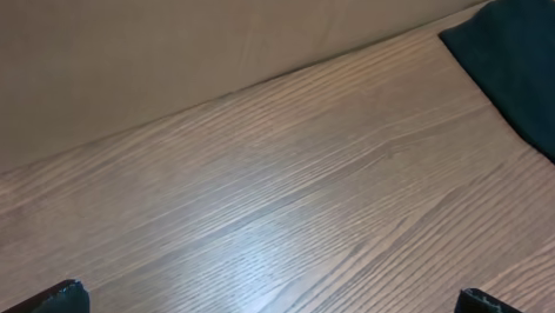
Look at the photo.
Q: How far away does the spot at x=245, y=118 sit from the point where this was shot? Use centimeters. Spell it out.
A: fifty-two centimetres
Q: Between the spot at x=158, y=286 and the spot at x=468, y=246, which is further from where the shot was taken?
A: the spot at x=468, y=246
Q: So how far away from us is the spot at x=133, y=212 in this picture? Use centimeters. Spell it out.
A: forty-four centimetres
